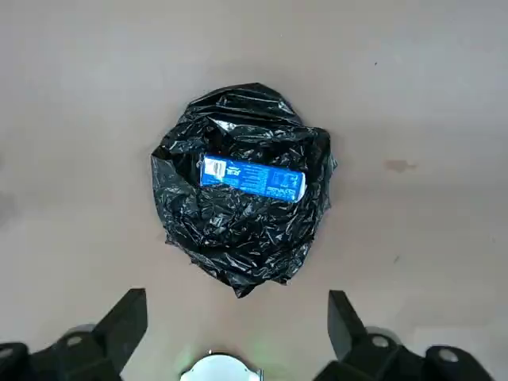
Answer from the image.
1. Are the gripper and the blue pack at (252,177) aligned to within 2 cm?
No
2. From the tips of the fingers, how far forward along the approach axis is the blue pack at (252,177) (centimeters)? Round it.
Approximately 39 cm
